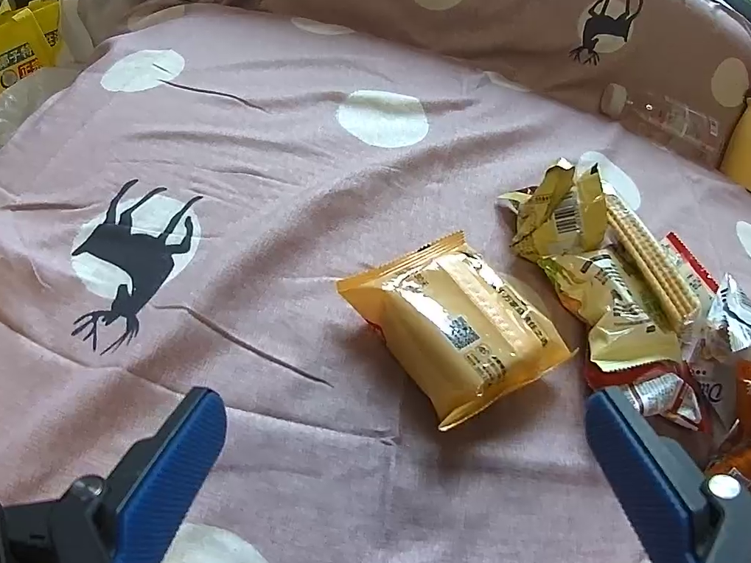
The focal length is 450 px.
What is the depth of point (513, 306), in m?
0.209
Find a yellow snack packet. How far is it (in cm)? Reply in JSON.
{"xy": [457, 328], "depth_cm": 19.1}
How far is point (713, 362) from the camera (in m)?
0.213
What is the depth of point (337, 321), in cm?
20.9
